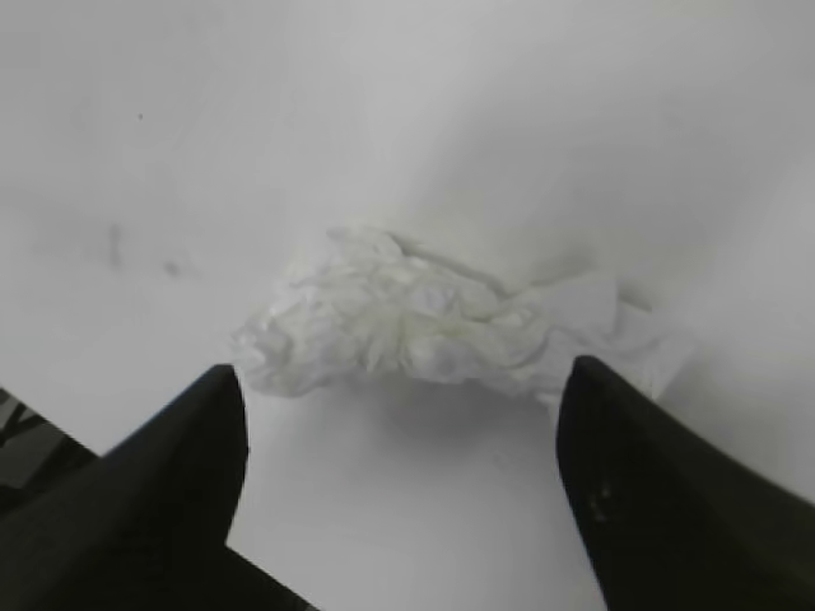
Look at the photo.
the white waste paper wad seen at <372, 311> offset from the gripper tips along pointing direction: 0.042 meters
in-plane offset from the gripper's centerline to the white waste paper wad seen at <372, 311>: 0.007 meters left; 0.001 meters up
